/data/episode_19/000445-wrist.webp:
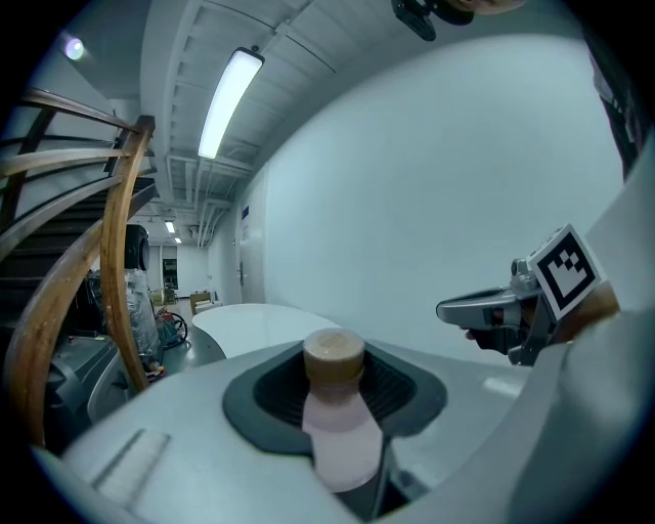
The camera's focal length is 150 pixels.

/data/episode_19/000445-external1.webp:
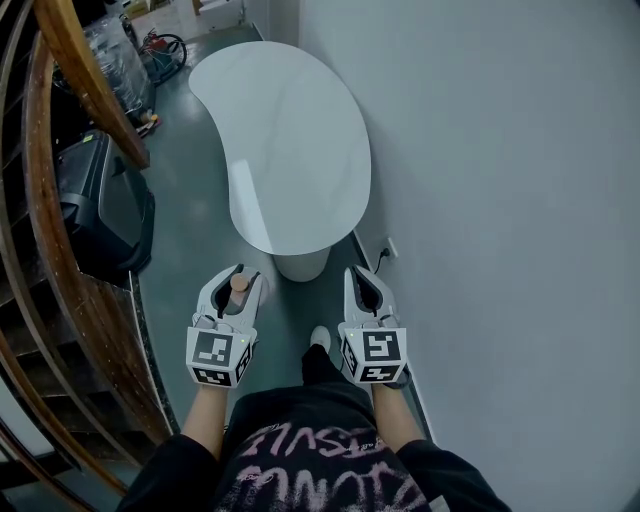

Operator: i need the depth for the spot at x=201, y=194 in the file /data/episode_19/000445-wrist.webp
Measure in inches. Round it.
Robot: 78 in
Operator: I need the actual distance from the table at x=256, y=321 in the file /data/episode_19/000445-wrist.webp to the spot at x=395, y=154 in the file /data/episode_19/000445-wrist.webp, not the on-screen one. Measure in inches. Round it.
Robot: 40 in
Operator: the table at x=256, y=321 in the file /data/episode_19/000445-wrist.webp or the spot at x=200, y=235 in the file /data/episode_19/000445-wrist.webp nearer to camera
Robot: The table at x=256, y=321 in the file /data/episode_19/000445-wrist.webp
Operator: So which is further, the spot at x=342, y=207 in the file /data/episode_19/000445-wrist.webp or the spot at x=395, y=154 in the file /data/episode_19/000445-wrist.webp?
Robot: The spot at x=342, y=207 in the file /data/episode_19/000445-wrist.webp
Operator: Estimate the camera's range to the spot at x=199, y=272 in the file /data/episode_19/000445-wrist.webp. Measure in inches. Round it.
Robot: 143 in
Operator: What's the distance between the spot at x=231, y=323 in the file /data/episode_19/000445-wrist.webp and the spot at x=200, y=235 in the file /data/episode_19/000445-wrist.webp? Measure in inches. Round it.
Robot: 144 in
